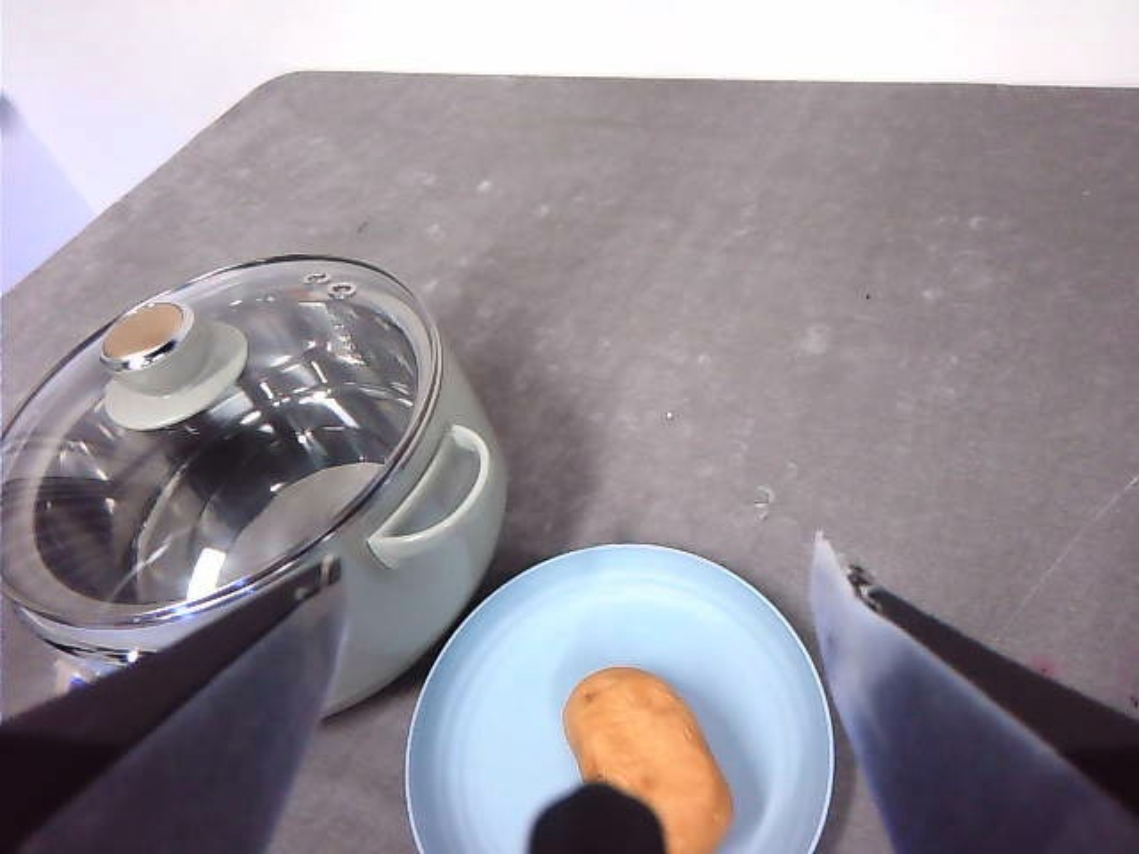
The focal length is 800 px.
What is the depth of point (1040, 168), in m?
0.600
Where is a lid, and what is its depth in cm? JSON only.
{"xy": [207, 436], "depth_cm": 49.6}
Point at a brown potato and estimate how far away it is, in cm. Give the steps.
Location: (634, 737)
Endpoints: (577, 688), (729, 823)
Size in the image = sqrt((729 - 577)**2 + (823 - 688)**2) = 203 px
Real size ~ 8.3 cm
Distance = focal length * real size / size in the image = 800 * 8.3 / 203 = 32.7 cm
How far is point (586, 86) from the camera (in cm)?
83.1
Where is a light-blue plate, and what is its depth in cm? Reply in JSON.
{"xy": [666, 612], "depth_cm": 42.6}
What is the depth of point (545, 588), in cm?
43.9
